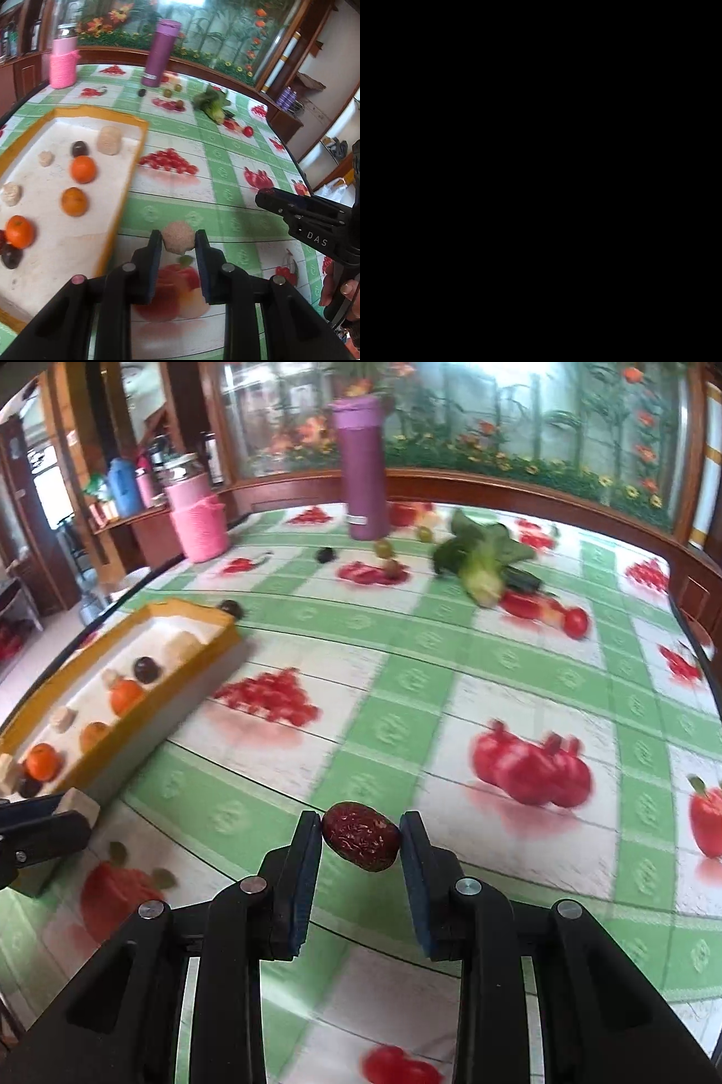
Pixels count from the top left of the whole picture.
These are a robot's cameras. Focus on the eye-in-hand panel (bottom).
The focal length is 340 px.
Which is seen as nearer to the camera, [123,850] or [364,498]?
[123,850]

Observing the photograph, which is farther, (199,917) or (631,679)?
(631,679)

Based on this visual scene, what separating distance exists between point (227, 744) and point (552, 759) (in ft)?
0.73

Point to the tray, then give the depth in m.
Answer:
(165,707), 0.221 m

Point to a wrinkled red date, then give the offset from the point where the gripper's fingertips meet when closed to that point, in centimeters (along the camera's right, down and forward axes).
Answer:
[362, 844], offset (0.1, 0.3, -1.3)

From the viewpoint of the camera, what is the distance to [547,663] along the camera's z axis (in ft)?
0.85

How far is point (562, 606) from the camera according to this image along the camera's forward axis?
1.035 feet

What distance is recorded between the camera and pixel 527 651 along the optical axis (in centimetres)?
26.9

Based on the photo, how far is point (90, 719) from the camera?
0.26m

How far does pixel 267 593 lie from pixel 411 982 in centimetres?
38.2

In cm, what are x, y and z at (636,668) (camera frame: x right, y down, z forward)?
(27.1, -5.6, 25.1)

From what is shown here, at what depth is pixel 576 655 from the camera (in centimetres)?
26.4

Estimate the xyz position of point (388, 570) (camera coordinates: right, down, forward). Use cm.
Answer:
(3.1, -16.7, 34.8)

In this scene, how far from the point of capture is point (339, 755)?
0.705 feet

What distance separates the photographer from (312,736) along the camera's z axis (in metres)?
0.23

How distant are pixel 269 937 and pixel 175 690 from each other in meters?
0.21

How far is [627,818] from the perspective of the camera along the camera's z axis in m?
0.17

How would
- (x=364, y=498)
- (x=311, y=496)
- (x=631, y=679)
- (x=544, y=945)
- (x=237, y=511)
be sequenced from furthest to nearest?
1. (x=237, y=511)
2. (x=311, y=496)
3. (x=364, y=498)
4. (x=631, y=679)
5. (x=544, y=945)

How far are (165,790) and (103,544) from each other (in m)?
2.30
